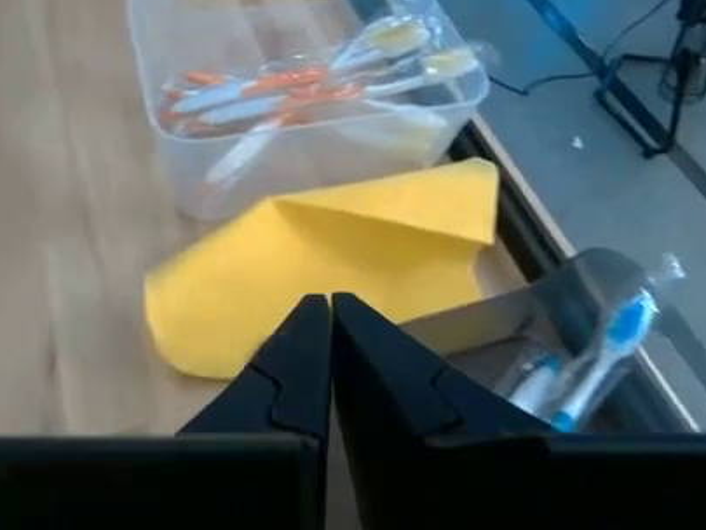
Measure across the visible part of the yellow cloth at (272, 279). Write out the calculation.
Actual span ~ 20.3 cm
Opposite edges: (146, 320), (494, 210)
Apparent span = sqrt((494 - 146)**2 + (320 - 210)**2) = 365 px
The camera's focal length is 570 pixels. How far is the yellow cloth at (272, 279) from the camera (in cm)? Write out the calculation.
Distance from the camera = focal length * actual span / apparent span = 570 * 20.3 / 365 = 31.7 cm
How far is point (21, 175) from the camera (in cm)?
35.9
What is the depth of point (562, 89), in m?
1.859
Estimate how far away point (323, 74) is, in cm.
37.1
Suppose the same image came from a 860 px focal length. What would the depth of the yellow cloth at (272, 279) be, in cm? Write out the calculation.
Distance from the camera = focal length * actual span / apparent span = 860 * 20.3 / 365 = 47.8 cm
